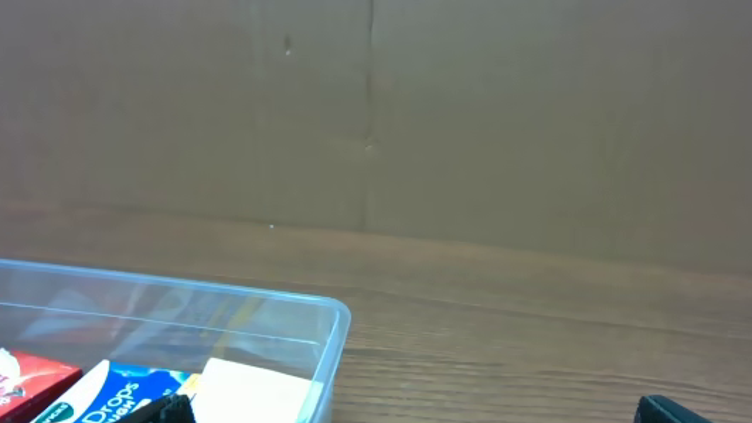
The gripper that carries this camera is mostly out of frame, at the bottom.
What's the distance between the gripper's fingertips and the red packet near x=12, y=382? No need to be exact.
33 centimeters.
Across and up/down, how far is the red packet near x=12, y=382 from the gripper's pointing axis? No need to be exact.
26 centimeters to the left, 13 centimeters down.
